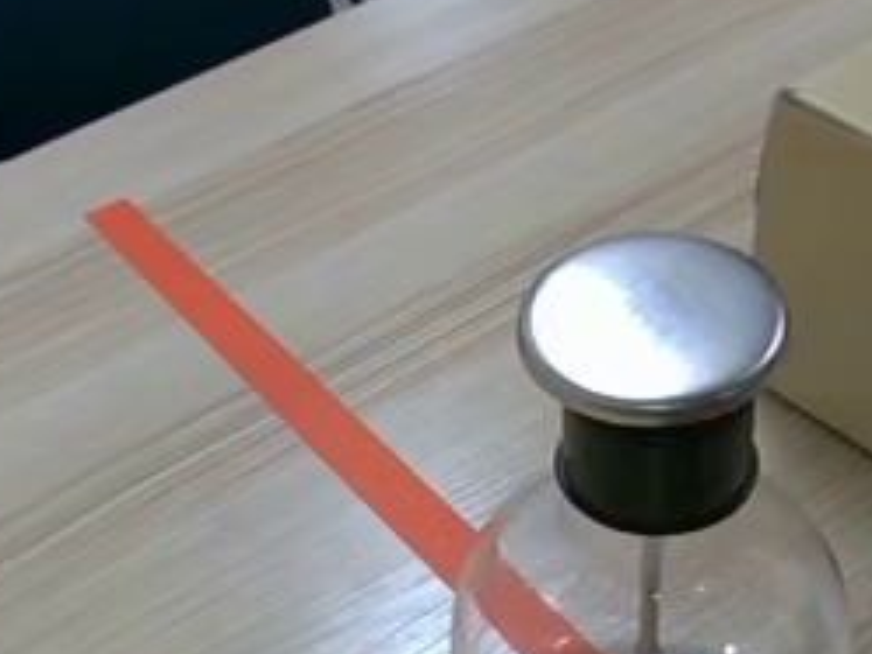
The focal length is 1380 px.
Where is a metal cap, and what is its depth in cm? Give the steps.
Location: (646, 330)
Edge pixels: (520, 330), (786, 330)
Span in pixels = 786 - 520 = 266 px
Physical span ~ 4.7 cm
Distance = focal length * physical span / span in pixels = 1380 * 4.7 / 266 = 24.4 cm
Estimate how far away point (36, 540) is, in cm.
43.3
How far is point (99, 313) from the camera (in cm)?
50.4
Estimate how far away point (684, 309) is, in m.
0.248
